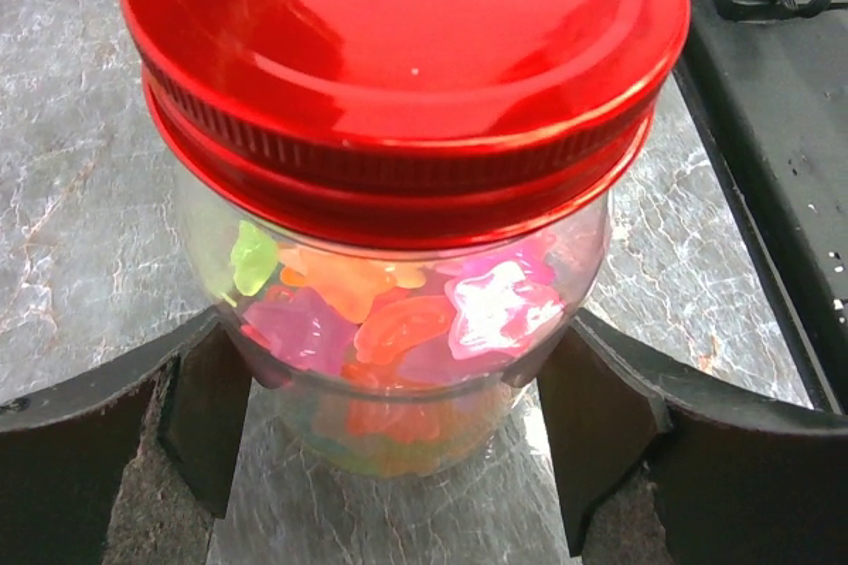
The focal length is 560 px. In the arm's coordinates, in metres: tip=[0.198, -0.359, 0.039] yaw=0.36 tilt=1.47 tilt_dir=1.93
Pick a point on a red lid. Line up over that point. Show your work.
Red lid: pixel (392, 68)
Spot straight below the gripper: (397, 299)
Error right in the picture ~ 0.006 m
Error up in the picture ~ -0.028 m, ignoring height (the point only appears above the landing spot because of the viewpoint)
Picture right, in the arm's axes = (cos(yaw), sin(yaw)) = (cos(0.36), sin(0.36)) = (0.936, 0.352)
Picture up, in the arm's axes = (-sin(yaw), cos(yaw)) = (-0.352, 0.936)
Move = error right * picture right + error up * picture up = 0.006 * (0.936, 0.352) + (-0.028) * (-0.352, 0.936) = (0.015, -0.024) m
Target = tip + move = (0.198, -0.359) + (0.015, -0.024) = (0.213, -0.383) m
Length of the move = sqrt(0.015**2 + (-0.024)**2) = 0.028 m
Lined up already (within 0.02 m)? 0.028 >= 0.02, so no
